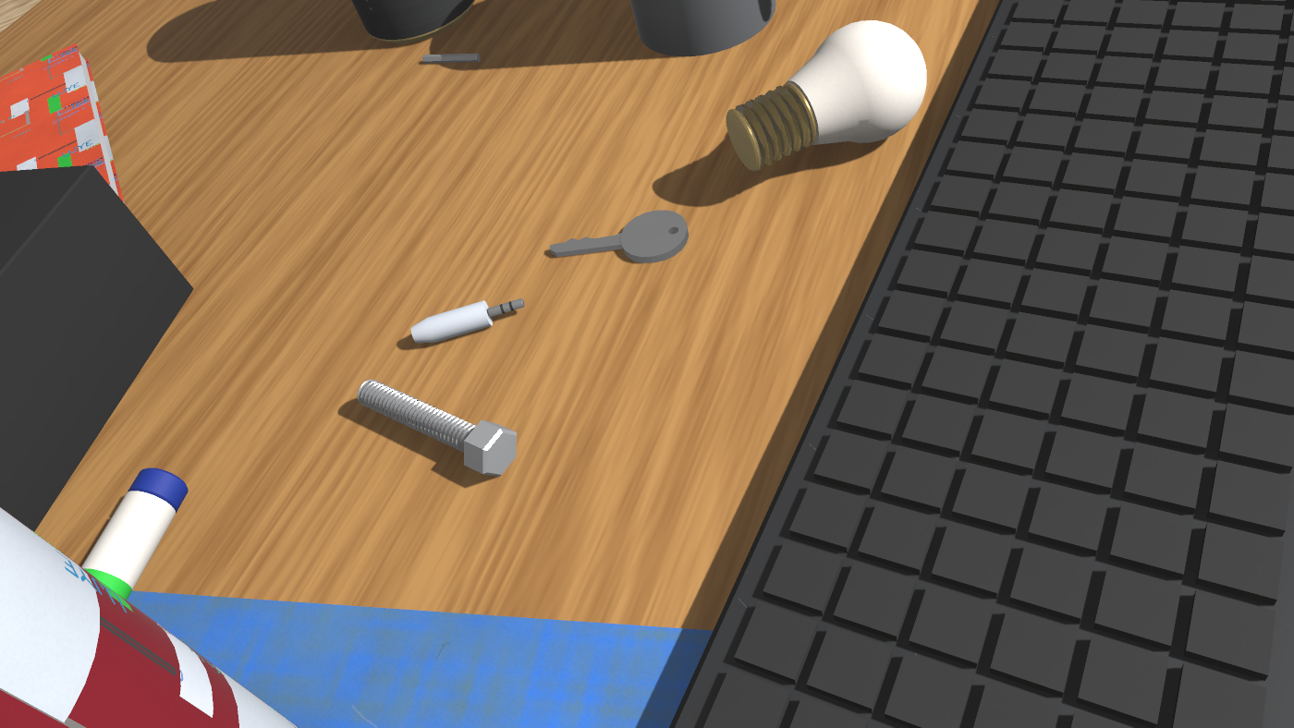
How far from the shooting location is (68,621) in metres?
0.177

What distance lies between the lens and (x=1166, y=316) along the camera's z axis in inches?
10.85

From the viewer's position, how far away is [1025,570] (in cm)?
23.7

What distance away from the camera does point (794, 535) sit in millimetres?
259

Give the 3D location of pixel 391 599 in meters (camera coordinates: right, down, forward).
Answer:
(-0.078, 0.072, 0.294)

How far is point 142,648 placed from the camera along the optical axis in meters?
0.197

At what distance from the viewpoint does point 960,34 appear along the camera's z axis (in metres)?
0.415

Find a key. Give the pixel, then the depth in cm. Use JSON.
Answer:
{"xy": [636, 238], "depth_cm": 37.1}

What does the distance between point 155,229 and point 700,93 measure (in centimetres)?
26.5

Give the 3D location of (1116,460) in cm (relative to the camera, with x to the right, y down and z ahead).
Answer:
(12.2, 2.5, 25.0)

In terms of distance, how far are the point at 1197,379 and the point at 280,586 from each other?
277mm

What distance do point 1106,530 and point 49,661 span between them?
0.763ft

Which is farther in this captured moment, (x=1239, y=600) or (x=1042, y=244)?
(x=1042, y=244)

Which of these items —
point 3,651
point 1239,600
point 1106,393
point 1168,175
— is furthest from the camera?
point 1168,175

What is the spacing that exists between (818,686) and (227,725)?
0.136 metres

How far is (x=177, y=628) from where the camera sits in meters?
0.304

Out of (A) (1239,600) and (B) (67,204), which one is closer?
(A) (1239,600)

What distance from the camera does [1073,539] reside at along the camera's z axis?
23.9 centimetres
